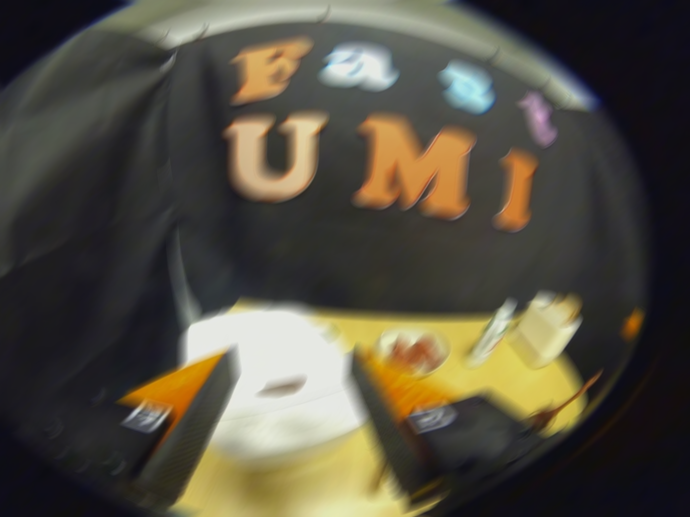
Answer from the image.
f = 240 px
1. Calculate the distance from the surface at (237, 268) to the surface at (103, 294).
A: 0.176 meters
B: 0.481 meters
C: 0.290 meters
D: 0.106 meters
B
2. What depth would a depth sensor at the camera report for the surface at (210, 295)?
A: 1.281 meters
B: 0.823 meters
B
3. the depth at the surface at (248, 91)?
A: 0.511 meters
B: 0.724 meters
A
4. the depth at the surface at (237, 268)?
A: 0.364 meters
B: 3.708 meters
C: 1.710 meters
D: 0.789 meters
D
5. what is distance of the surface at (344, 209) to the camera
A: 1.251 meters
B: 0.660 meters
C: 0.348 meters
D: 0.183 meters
B
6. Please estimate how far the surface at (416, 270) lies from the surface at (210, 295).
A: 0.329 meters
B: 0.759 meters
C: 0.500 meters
B
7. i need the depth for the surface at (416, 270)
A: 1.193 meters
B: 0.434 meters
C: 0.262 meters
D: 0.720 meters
D
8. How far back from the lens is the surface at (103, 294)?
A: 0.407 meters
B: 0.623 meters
A
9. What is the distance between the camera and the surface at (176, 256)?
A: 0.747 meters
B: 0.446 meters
A
